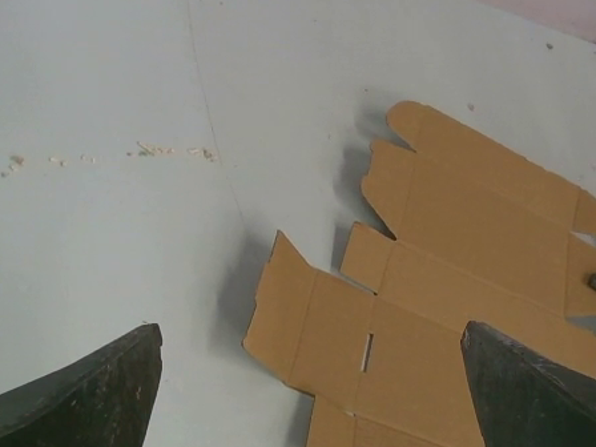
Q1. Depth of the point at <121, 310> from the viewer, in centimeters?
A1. 29.3 centimeters

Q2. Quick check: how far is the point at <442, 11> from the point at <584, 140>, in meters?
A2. 0.244 meters

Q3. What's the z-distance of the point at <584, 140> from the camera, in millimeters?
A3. 646 millimeters

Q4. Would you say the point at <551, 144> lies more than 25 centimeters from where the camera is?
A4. yes

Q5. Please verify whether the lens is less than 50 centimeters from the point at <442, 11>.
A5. no

